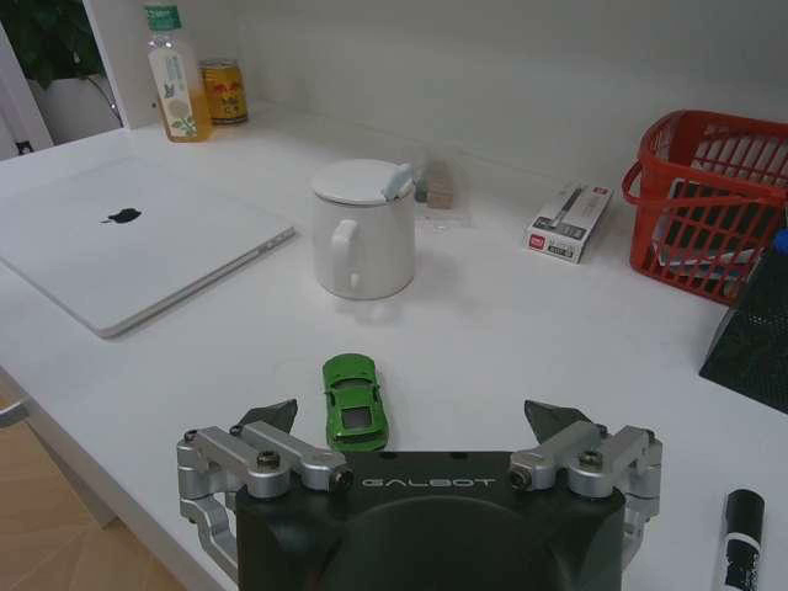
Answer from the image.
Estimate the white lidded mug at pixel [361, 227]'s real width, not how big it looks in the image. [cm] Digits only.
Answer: 8.7
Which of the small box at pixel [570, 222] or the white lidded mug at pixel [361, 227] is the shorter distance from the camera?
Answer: white lidded mug
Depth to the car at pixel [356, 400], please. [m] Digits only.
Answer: 0.303
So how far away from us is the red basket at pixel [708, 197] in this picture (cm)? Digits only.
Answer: 36.5
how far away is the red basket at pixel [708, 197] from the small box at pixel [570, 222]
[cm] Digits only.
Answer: 14.0
